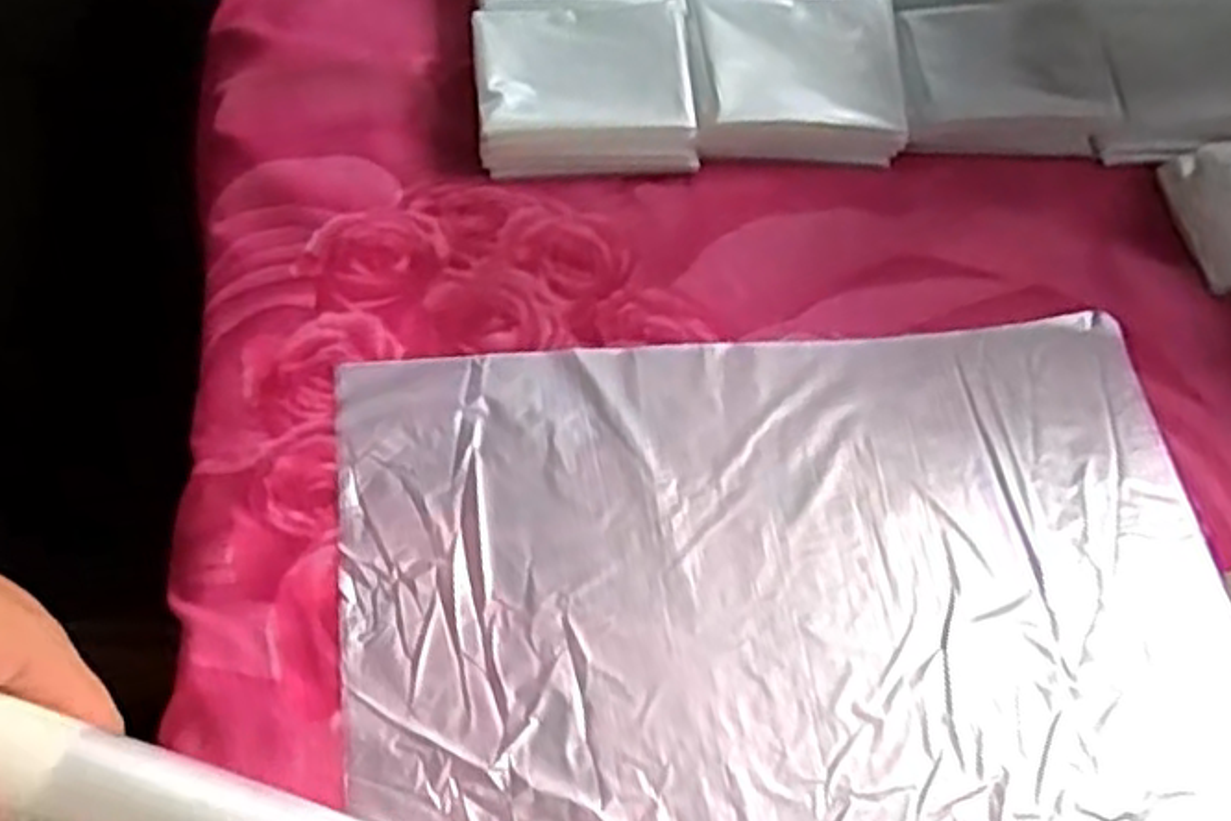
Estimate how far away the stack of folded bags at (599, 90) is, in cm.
44.9
